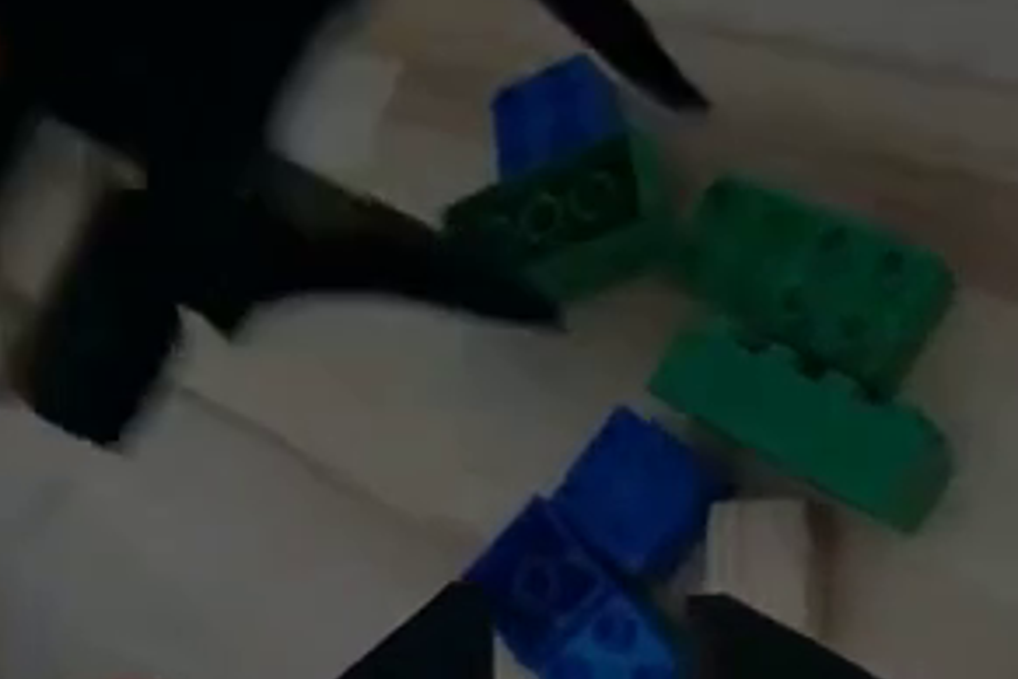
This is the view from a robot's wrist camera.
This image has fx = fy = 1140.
To crop away whatever lies beyond the green brick at pixel x=858, y=446, on the side opposite the blue brick at pixel x=641, y=484, which edge of the image would you trim, left or right?
Answer: Right.
If the camera were level and pointing due north, would the green brick at pixel x=858, y=446 be toward the west or east?
Answer: East.
